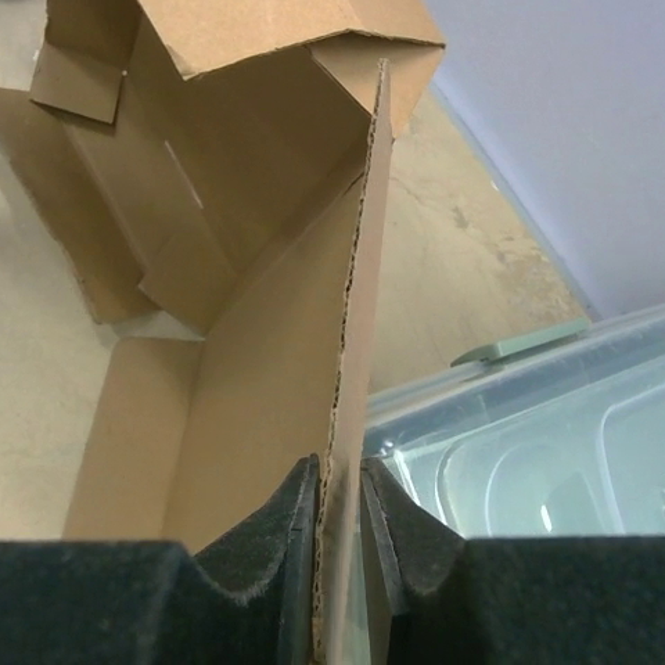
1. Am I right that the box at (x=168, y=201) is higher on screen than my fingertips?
yes
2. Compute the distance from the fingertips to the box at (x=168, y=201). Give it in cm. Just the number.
34.8
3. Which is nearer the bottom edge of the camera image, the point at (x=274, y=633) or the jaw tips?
the point at (x=274, y=633)
